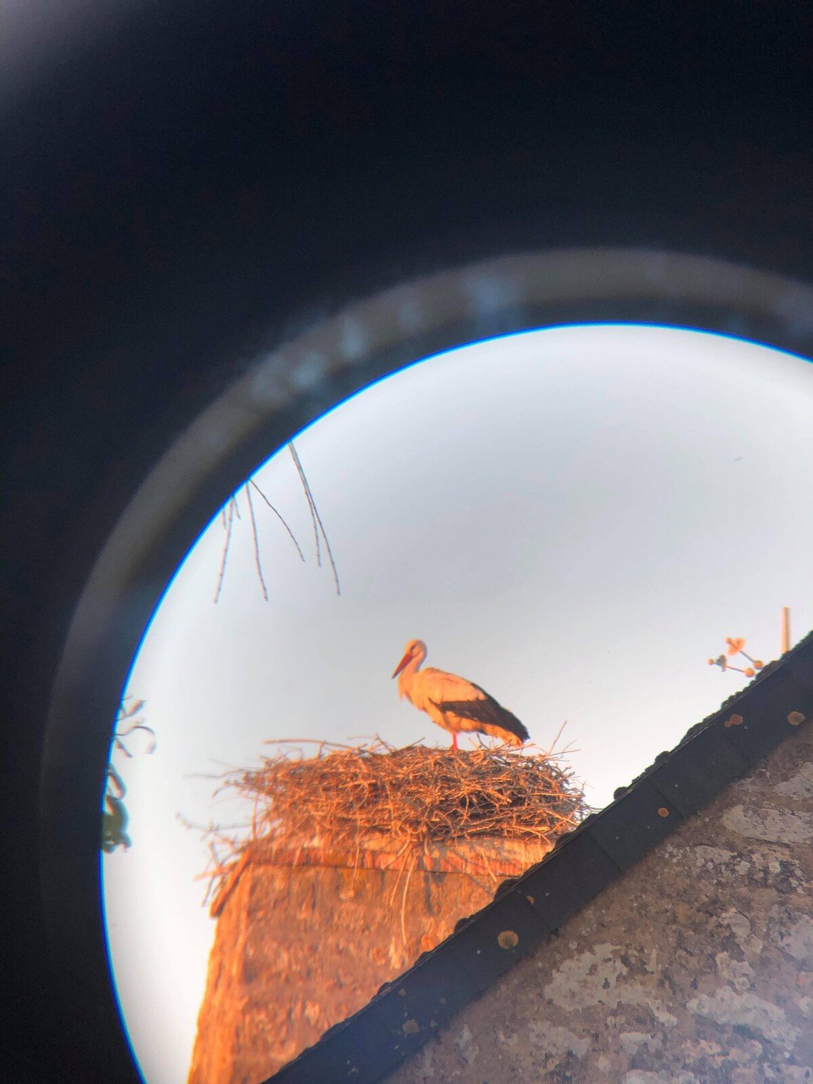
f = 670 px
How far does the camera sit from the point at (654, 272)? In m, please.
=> Its depth is about 1.74 metres.
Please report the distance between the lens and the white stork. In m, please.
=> The white stork sits about 3.47 metres away.
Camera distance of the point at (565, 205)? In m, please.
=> The camera is 1.63 metres from the point at (565, 205).
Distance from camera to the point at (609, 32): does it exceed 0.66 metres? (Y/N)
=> Y
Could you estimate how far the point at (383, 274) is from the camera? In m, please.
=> Estimated at 1.66 metres.
